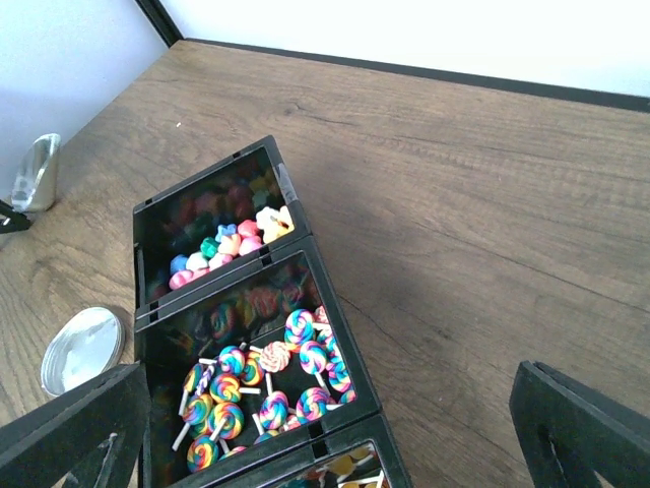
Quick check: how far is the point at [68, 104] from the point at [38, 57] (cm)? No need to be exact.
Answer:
Approximately 8 cm
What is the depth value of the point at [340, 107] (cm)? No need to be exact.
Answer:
Approximately 46 cm
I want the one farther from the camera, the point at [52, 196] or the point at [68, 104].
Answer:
The point at [68, 104]
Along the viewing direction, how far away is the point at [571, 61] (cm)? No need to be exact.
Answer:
Approximately 37 cm
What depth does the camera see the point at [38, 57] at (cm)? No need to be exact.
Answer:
Approximately 64 cm
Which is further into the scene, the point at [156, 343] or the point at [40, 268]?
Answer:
The point at [40, 268]
